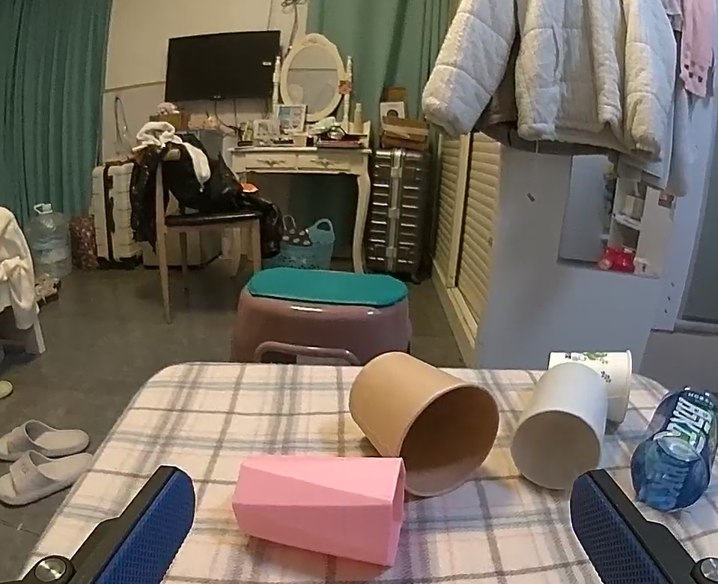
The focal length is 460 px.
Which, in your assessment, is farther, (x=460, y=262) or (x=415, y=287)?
(x=415, y=287)

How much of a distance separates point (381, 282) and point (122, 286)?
1.947 m

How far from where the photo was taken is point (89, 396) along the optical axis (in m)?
1.286

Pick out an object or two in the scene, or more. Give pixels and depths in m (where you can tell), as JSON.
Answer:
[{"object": "brown paper cup", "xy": [425, 422]}, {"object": "plain white cylindrical cup", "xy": [561, 437], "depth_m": 0.296}, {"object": "faceted pink plastic cup", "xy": [322, 512], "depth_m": 0.229}, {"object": "teal cushion", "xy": [327, 288], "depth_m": 0.886}]

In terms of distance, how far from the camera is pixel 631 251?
1.395 metres

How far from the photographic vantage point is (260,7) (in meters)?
2.437

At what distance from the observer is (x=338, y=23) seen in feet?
8.059

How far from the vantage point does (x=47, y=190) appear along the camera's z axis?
2.895 m

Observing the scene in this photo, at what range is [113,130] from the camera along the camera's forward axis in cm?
272.7

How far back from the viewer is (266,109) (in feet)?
8.642

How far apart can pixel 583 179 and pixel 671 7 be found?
66.4 centimetres

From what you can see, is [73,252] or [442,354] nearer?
[442,354]

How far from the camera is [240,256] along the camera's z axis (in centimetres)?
277.5

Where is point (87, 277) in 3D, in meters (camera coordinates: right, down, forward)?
(-1.662, -0.130, 2.475)

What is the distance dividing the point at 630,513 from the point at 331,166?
2354 mm

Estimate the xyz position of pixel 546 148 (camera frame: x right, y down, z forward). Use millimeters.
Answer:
(505, -404, 1145)

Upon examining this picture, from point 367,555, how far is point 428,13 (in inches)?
112.88

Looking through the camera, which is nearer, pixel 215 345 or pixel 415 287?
pixel 215 345
